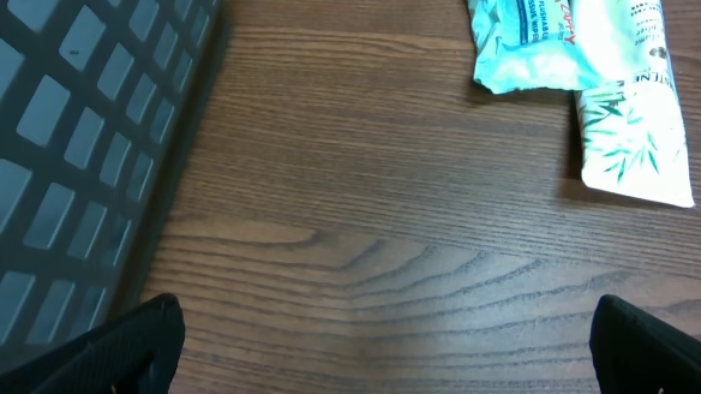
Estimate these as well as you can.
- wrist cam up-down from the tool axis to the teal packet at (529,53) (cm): up by 3.6
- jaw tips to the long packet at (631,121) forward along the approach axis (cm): 14.5
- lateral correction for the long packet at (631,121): right
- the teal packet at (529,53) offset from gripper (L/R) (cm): right by 9.4
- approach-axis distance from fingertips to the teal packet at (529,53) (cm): 18.4
